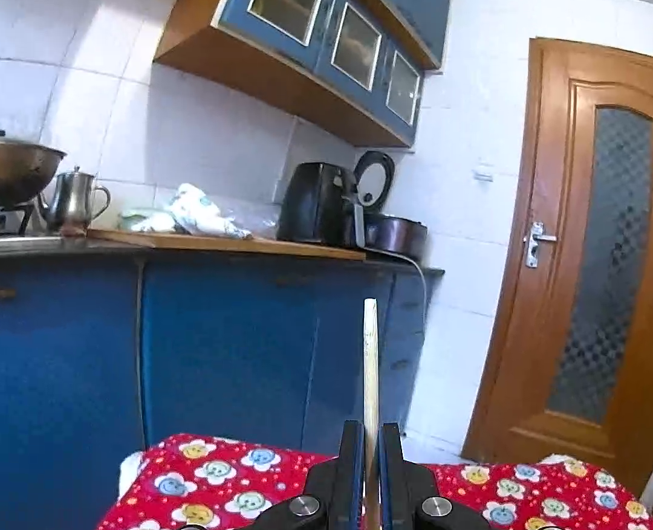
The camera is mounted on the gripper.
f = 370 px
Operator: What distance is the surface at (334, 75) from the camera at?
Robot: ~109.8 cm
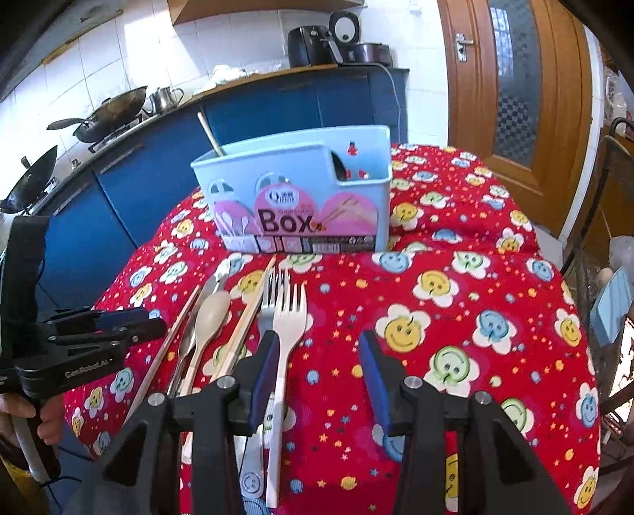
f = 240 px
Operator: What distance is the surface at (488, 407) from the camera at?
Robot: ~5.8 cm
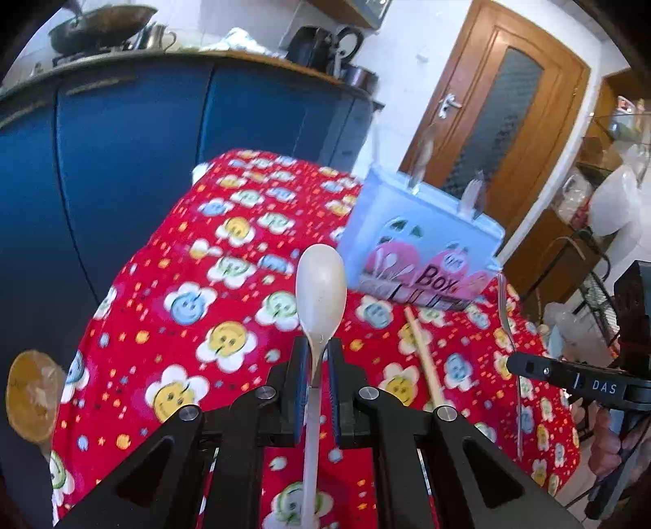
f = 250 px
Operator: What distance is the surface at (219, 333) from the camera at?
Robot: ~16.5 cm
